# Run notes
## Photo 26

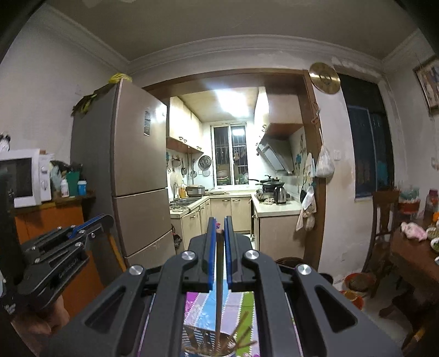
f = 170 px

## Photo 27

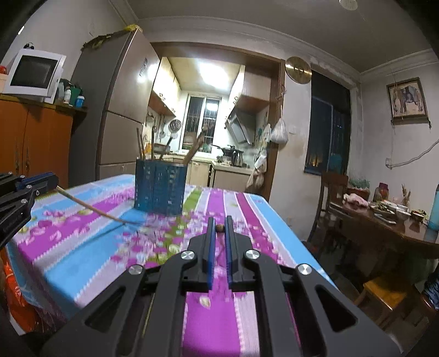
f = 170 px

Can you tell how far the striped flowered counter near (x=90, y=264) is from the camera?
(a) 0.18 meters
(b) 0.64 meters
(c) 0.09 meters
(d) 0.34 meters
a
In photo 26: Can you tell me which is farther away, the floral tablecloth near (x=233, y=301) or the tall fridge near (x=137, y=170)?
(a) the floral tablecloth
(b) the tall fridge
b
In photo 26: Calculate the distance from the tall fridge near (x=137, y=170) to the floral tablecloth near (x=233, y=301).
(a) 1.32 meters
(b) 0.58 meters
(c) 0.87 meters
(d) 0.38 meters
c
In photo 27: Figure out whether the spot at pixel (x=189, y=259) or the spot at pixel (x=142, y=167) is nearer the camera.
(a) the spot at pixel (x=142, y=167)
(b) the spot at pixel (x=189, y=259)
b
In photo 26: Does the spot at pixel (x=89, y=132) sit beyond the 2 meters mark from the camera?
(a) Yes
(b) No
b
